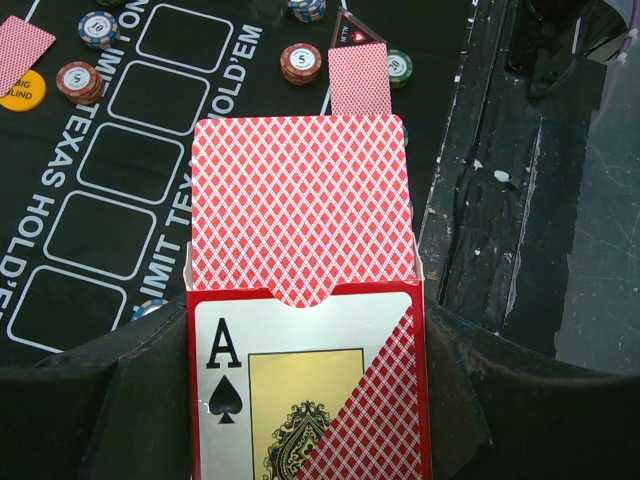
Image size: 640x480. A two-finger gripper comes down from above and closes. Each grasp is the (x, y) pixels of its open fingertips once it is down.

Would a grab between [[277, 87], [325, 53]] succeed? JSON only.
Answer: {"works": true}

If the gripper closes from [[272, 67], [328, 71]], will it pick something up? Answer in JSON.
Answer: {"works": true}

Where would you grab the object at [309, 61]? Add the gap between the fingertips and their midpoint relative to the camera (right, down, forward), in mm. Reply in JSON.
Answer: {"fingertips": [[272, 67], [329, 70]], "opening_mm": 62, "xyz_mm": [-13, -191, 427]}

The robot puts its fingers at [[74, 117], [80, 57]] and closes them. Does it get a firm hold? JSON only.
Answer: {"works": true}

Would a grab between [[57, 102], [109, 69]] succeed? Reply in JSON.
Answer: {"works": true}

